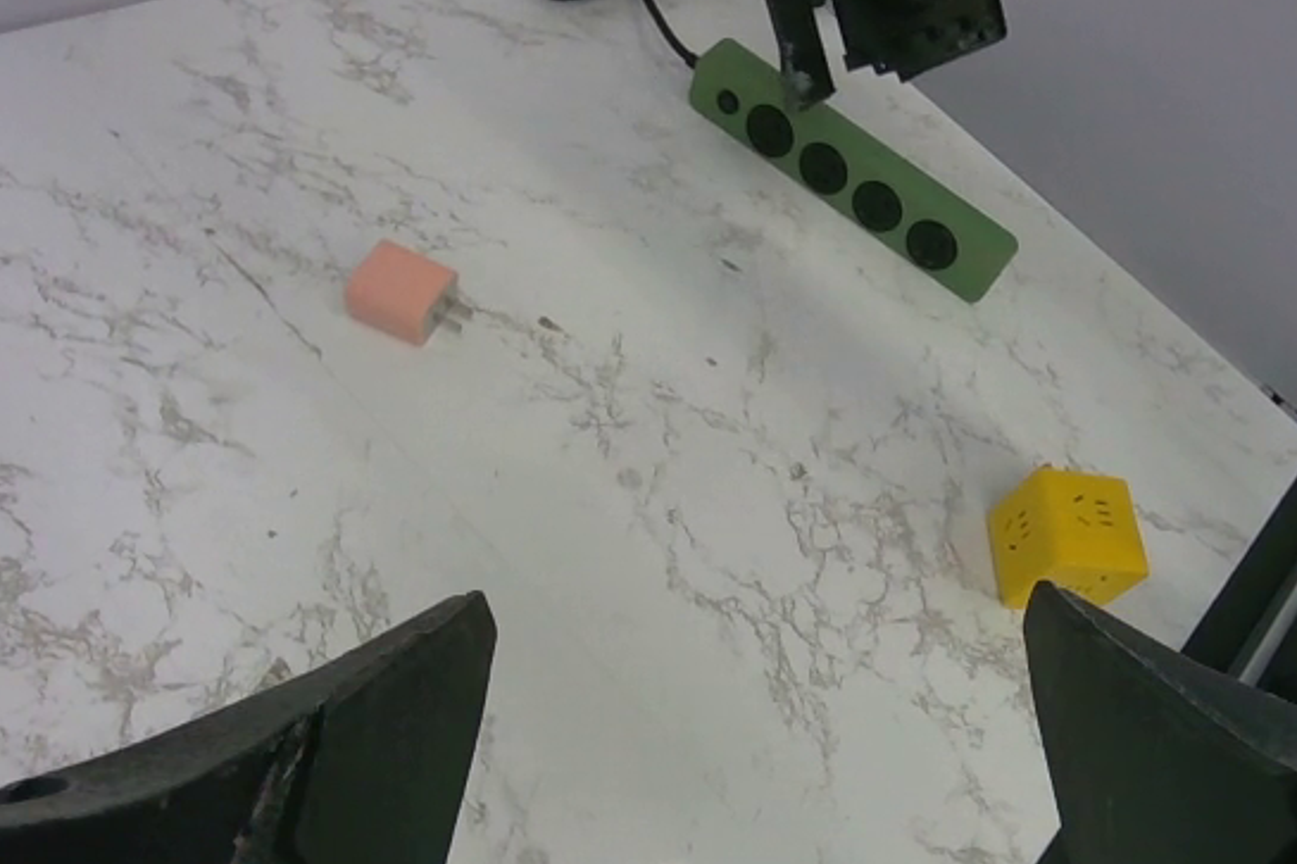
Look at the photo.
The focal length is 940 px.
Prompt: Jaw opening for the green power strip?
Response: Roughly 2.0 inches.

Prompt: Okay, and how long is the green power strip?
Response: Roughly 9.8 inches.

Prompt: Can you tell how far the yellow cube is from the camera?
Response: Roughly 19.1 inches.

